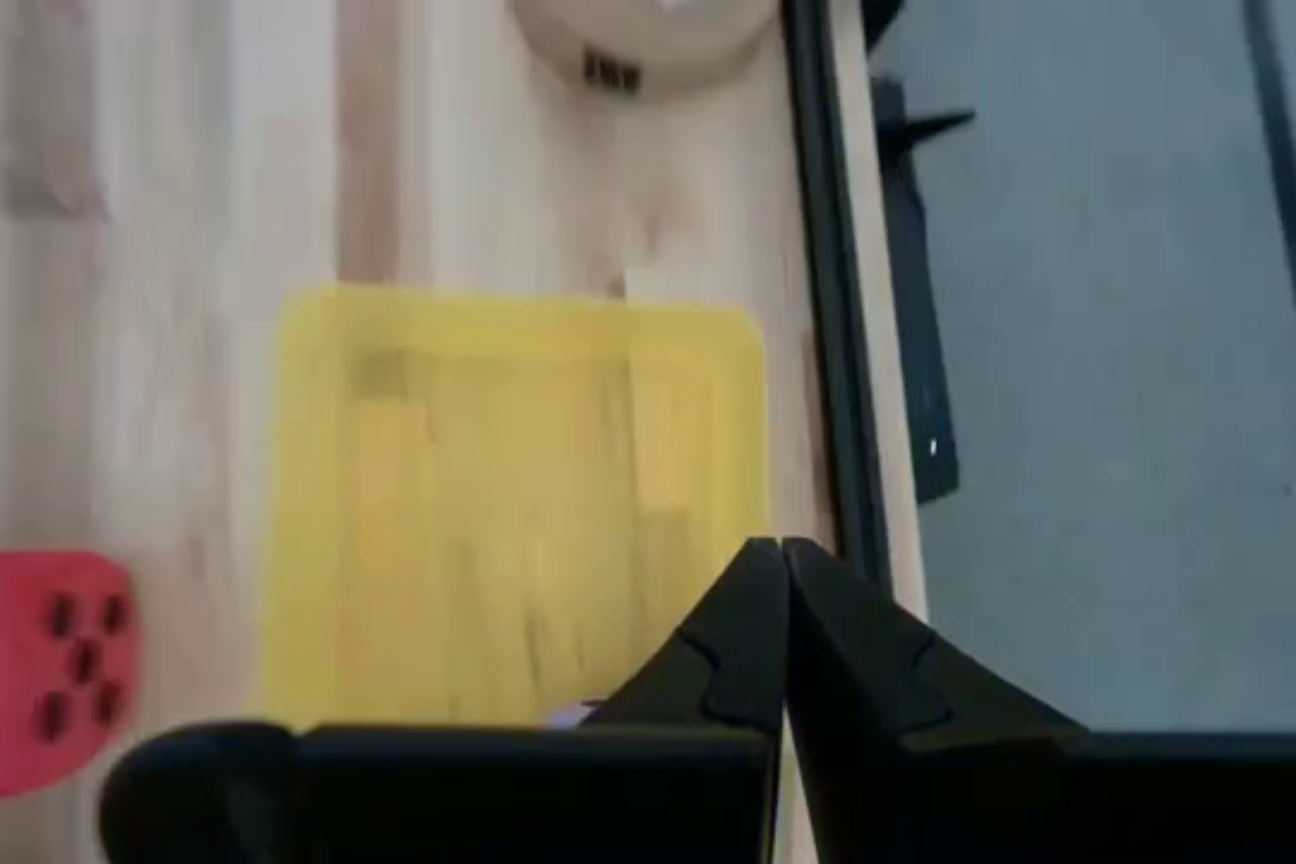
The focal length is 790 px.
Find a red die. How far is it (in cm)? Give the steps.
Pixel: (37, 608)
Edge pixels: (38, 553), (38, 786)
Size in the image = 786 − 553 = 233 px
True size ≈ 7.6 cm
Distance from the camera = focal length × true size ÷ size in the image = 790 × 7.6 ÷ 233 = 25.8 cm
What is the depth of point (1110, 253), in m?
1.48
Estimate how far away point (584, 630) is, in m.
0.36
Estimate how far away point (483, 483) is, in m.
0.36
